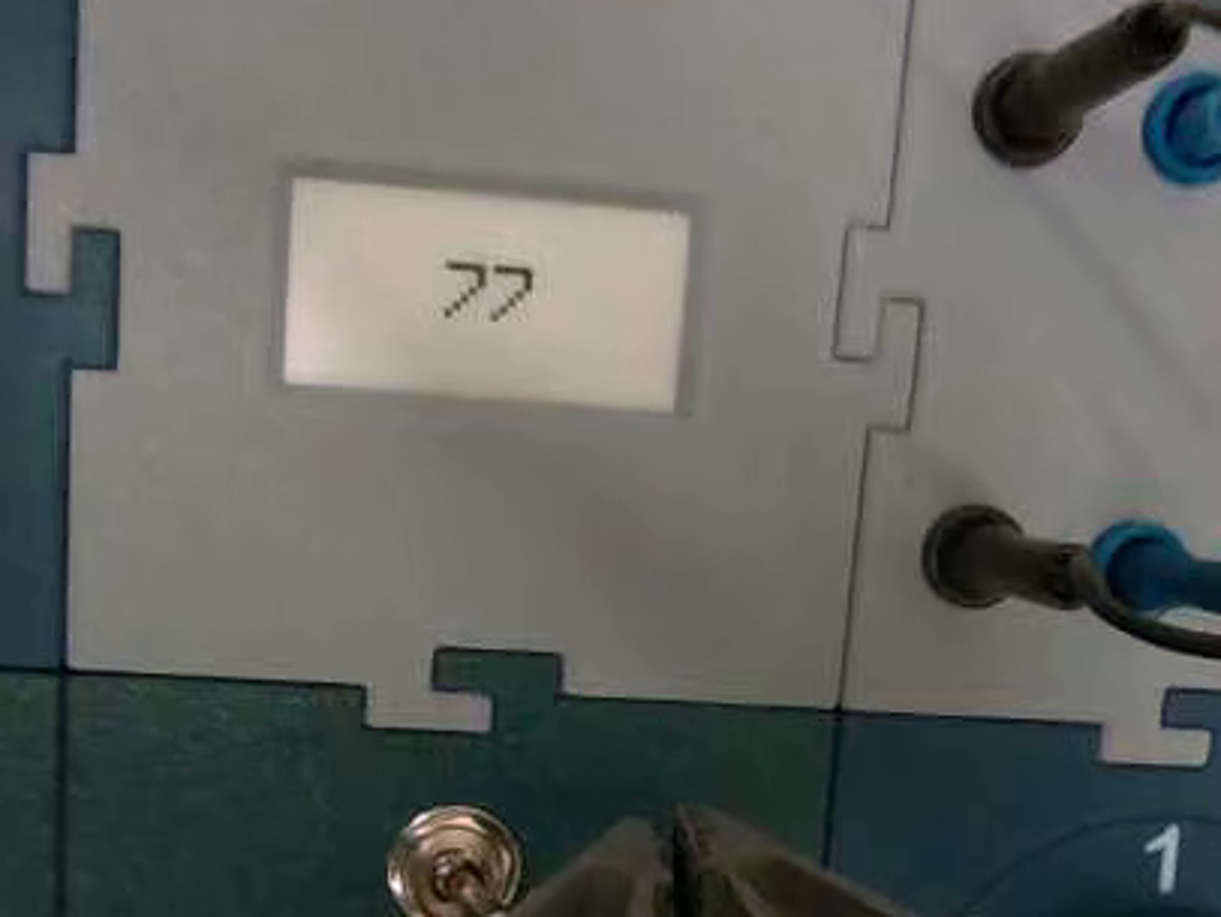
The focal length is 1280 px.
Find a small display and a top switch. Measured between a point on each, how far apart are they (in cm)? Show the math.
Small display: at (488, 287), depth ~ 15.8 cm
Top switch: at (455, 876), depth ~ 16.7 cm
Difference across the image ~ 7.5 cm
Depth difference = 16.7 - 15.8 = 0.9 cm
Distance = sqrt(difference across the image**2 + depth difference**2) = sqrt(7.5**2 + 0.9**2) = 7.6 cm
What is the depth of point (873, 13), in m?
0.158
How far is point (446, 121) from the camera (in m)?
0.155
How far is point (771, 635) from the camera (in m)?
0.168
